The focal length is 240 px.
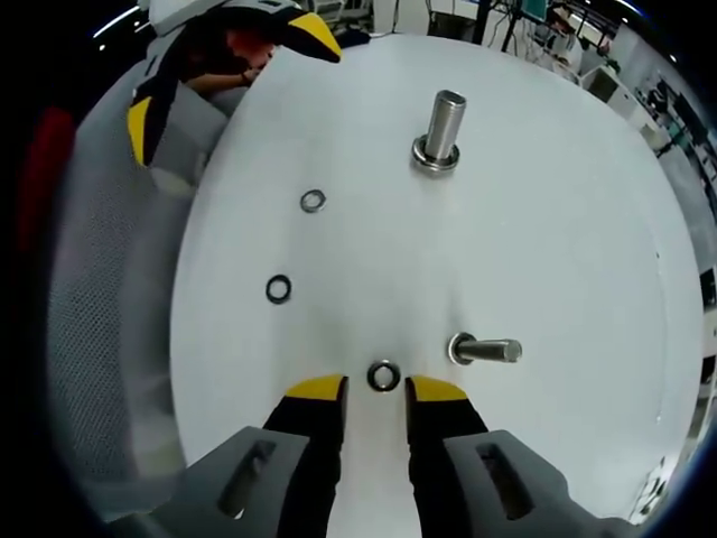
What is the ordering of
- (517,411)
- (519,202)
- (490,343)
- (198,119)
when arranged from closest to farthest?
(490,343) → (517,411) → (519,202) → (198,119)

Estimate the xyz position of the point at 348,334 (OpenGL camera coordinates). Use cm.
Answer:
(-1.0, -3.5, -13.4)

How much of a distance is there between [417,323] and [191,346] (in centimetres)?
16.0

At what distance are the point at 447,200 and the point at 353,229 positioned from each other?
70mm

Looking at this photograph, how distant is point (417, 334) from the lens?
0.132 meters

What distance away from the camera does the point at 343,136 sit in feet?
0.584

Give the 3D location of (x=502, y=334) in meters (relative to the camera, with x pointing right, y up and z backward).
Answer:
(0.085, -0.038, -0.129)

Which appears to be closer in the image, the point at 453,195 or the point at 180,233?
the point at 453,195

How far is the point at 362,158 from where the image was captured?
16.9cm

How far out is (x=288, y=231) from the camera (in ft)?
0.506

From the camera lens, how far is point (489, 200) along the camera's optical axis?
0.155 meters

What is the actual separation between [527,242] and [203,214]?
0.852 ft

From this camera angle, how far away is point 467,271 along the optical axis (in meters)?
0.141

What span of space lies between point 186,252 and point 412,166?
195mm

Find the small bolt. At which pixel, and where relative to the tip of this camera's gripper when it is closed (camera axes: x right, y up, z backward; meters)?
[489,350], offset (0.048, 0.030, 0.038)

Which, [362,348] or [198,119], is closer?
[362,348]

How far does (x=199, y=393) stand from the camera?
12.4 cm

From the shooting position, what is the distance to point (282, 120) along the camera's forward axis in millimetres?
192
